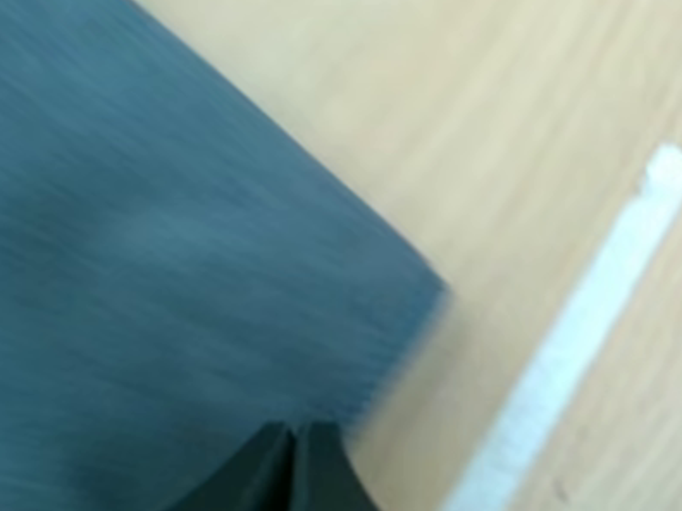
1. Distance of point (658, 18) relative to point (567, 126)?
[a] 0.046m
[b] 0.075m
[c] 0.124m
[a]
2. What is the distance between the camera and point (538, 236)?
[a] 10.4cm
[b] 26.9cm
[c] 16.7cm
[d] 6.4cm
[c]
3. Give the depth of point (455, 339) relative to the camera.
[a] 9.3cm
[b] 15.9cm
[b]
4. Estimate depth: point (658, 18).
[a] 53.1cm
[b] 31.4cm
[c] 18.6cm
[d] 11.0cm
[c]
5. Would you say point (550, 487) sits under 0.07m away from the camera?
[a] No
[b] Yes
[a]
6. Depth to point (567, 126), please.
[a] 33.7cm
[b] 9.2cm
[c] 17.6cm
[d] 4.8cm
[c]
